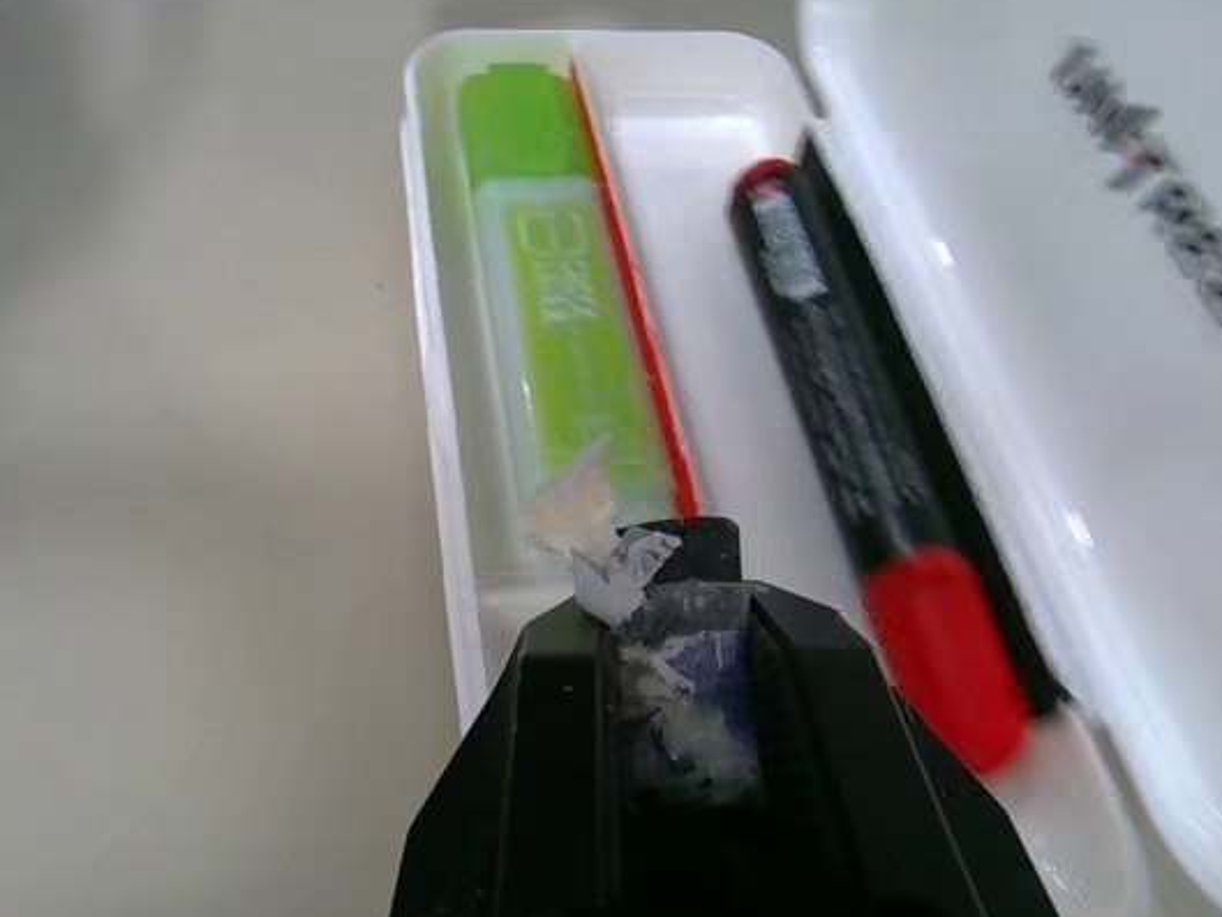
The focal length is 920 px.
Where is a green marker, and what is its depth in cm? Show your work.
Location: (576, 393)
Endpoints: (487, 306), (620, 284)
Size in pixels = √((620 - 487)² + (306 - 284)²) = 135 px
Physical size ≈ 2.2 cm
Distance = focal length × physical size / size in pixels = 920 × 2.2 / 135 = 15.0 cm
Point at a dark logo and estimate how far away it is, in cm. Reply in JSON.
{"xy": [1202, 248], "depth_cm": 10.6}
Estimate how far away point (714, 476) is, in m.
0.15
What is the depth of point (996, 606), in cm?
13.0
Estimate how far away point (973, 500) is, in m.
0.14
